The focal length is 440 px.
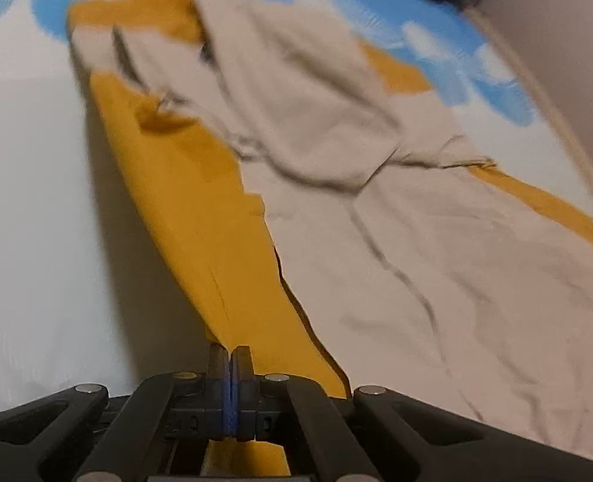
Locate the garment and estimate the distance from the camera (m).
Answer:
(392, 219), 0.470 m

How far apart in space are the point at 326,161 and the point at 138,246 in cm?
22.6

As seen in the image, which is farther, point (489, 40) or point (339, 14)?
point (489, 40)

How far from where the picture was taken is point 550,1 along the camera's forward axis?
127.4 cm

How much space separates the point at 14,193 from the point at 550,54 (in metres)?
1.730

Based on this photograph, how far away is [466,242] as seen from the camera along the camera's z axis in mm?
516

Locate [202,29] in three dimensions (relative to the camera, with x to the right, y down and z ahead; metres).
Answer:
(-0.114, -0.273, 0.501)

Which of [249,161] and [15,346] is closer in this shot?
[15,346]

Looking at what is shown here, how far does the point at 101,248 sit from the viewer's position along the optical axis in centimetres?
32.0

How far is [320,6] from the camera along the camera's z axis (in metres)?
0.737

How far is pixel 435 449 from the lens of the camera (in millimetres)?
69

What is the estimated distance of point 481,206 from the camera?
1.882ft

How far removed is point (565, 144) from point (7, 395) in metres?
1.223

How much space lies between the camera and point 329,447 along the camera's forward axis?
0.234ft

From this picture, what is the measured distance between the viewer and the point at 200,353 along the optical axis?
12.28 inches

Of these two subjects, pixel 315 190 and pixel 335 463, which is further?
pixel 315 190

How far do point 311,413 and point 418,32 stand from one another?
0.986m

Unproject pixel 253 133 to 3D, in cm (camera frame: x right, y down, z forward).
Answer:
(-4.3, -11.1, 43.5)
